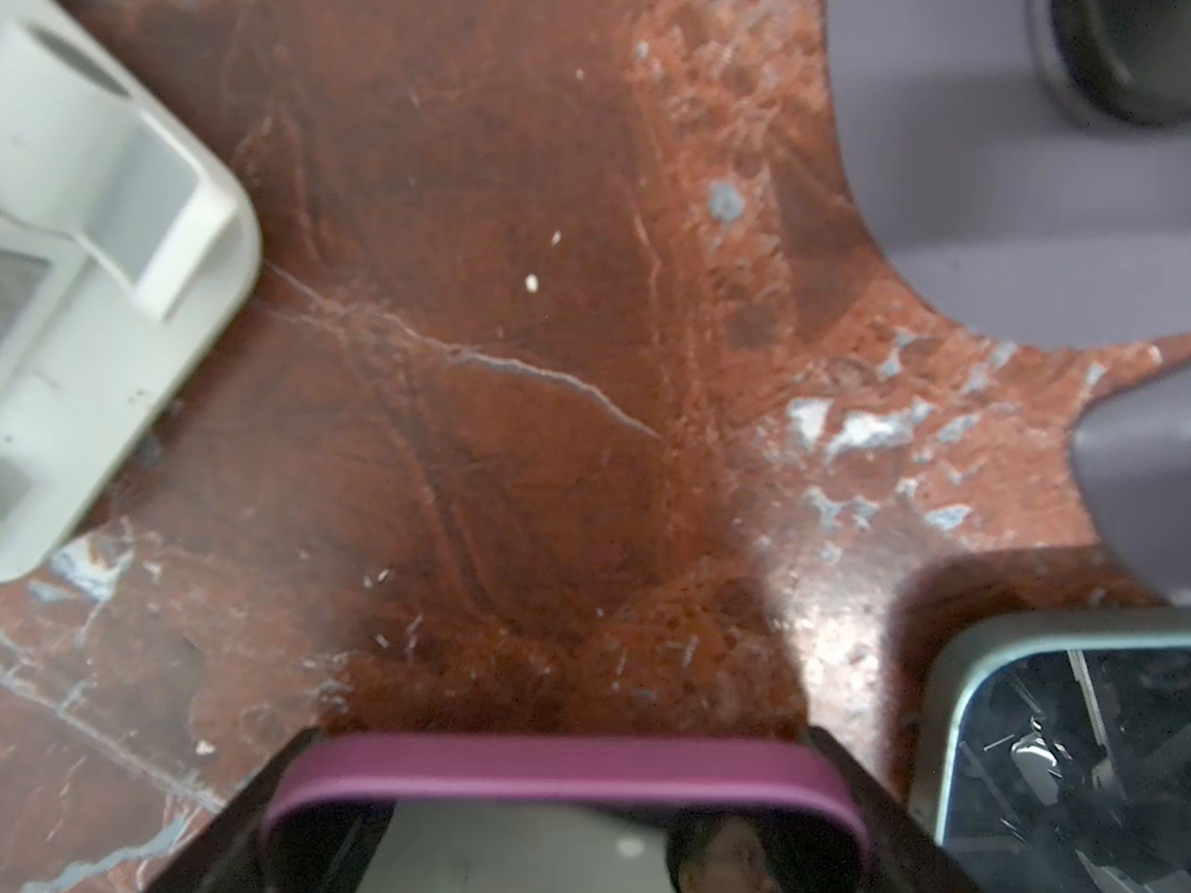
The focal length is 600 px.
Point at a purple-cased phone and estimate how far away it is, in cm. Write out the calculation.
Position in the image: (375, 768)
Opposite edges: (278, 785), (856, 807)
Size in pixels = sqrt((856 - 278)^2 + (807 - 785)^2) = 578 px
Physical size ≈ 7.4 cm
Depth = focal length * physical size / size in pixels = 600 * 7.4 / 578 = 7.7 cm
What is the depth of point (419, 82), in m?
0.075
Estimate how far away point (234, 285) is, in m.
0.073
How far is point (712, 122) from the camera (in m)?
0.076
